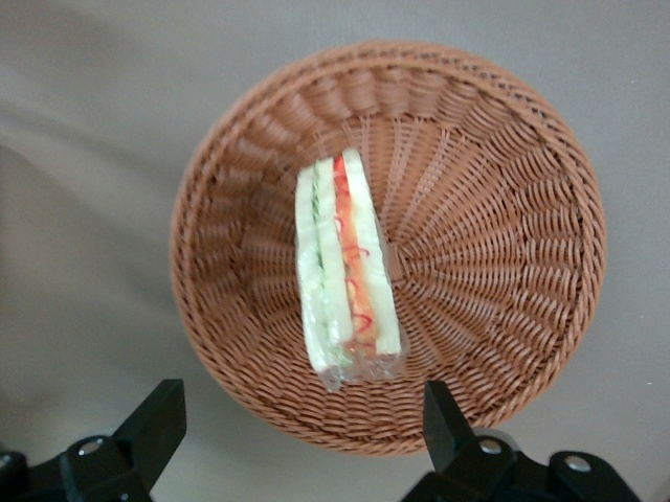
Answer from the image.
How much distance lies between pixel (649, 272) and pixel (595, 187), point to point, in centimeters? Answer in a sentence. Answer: The distance from pixel (649, 272) to pixel (595, 187) is 12.5 cm.
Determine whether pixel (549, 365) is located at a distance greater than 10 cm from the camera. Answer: Yep
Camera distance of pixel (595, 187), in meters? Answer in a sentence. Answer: The distance from the camera to pixel (595, 187) is 0.253 m.
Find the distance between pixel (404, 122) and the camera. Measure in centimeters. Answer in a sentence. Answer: Pixel (404, 122) has a depth from the camera of 28.6 cm.
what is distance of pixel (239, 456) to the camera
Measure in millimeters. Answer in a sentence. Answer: Measured from the camera, pixel (239, 456) is 394 mm away.
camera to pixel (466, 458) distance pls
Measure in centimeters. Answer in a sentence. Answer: Measured from the camera, pixel (466, 458) is 9.9 cm away.
